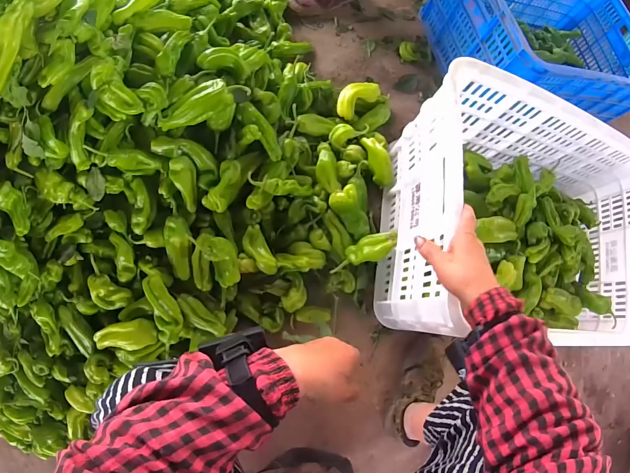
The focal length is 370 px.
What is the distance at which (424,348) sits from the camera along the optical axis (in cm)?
69.8

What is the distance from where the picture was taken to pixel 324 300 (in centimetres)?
70.7

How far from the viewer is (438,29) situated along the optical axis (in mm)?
797

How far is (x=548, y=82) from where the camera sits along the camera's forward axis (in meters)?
0.57

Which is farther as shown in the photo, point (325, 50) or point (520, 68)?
point (325, 50)

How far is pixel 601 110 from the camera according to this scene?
0.72m

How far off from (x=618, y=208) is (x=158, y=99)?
1.02m

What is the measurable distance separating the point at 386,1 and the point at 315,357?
993mm

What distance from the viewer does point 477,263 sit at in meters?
0.36

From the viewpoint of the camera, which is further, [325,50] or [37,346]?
[325,50]

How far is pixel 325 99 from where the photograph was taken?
746mm

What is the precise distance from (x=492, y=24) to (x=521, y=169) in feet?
1.04

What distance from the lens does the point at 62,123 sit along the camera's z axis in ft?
1.67

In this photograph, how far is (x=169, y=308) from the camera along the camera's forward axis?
0.58 m

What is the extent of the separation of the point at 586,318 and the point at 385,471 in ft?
2.09

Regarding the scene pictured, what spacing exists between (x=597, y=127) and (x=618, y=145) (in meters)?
0.08

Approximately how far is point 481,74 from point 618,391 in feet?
3.18

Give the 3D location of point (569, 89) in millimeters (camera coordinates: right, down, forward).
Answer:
(541, -329, 597)

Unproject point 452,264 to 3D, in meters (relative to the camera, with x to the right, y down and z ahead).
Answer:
(0.144, 0.028, 0.363)

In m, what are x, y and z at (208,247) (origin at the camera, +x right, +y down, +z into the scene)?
(-0.180, 0.017, 0.596)
